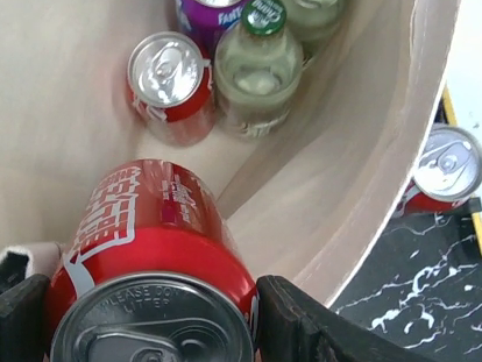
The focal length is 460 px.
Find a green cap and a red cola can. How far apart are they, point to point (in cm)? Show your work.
Green cap: pixel (263, 18), depth ≈ 27.3 cm
Red cola can: pixel (151, 299), depth ≈ 11.7 cm
Gap across the image ≈ 15.6 cm
Depth gap = 27.3 - 11.7 = 15.6 cm
Straight-line distance = √(gap across the image² + depth gap²) = √(15.6² + 15.6²) = 22.1 cm
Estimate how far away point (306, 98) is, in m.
0.38
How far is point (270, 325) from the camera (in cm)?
12.6
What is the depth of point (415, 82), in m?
0.16
